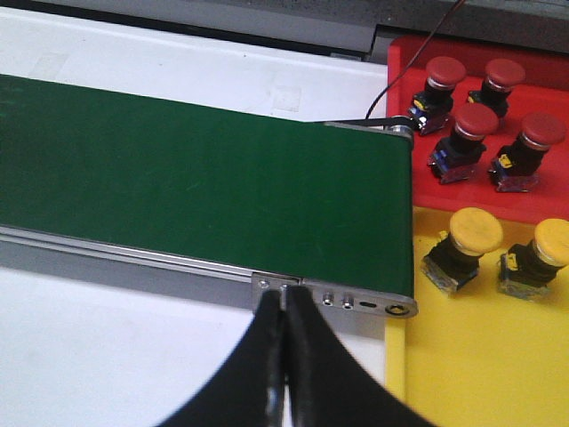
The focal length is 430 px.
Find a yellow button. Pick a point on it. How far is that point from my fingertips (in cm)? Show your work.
Where the fingertips would meet: at (289, 322), depth ≈ 11.7 cm
Yellow button: at (476, 233), depth ≈ 31.3 cm
Ahead = object depth - fingertip depth = 31.3 - 11.7 = 19.6 cm
Right of the fingertips ≈ 13.5 cm
Down from the fingertips ≈ -1.1 cm
Distance = √(ahead² + right² + down²) = √(19.6² + 13.5² + (-1.1)²) = 23.8 cm
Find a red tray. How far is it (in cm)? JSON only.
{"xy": [544, 91], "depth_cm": 52.5}
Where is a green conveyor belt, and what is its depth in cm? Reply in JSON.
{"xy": [252, 191], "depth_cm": 33.6}
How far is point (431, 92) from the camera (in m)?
0.436
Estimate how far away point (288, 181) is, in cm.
34.4
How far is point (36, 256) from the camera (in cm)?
36.9
